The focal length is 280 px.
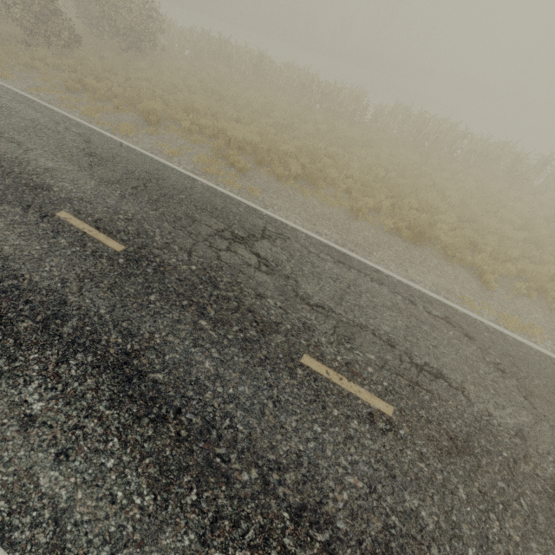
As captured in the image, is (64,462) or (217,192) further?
(217,192)

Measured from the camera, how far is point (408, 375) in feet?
16.3

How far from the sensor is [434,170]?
46.7 ft

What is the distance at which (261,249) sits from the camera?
6.55 meters

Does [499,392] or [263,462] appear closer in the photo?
[263,462]

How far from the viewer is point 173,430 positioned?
362cm

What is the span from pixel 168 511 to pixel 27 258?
4.73 metres

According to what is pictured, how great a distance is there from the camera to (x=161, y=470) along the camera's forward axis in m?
3.32

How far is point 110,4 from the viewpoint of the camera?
14.6m

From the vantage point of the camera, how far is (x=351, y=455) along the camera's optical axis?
384 cm

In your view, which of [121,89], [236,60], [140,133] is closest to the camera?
[140,133]

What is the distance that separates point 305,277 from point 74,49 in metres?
16.7

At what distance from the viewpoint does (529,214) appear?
40.7 feet

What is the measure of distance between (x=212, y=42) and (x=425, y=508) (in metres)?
25.3

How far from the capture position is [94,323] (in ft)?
14.3

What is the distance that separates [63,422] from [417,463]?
4.75 metres

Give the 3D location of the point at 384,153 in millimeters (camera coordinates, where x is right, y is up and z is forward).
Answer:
(5503, 6349, 14258)

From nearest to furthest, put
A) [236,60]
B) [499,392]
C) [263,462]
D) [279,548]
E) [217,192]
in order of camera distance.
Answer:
[279,548] < [263,462] < [499,392] < [217,192] < [236,60]

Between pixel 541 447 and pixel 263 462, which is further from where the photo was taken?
pixel 541 447

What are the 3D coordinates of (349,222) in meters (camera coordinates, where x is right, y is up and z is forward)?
(2.27, 1.74, 8.79)

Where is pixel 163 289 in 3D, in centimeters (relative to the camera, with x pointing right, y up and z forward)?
(-209, -21, 509)

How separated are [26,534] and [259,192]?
8.22 meters
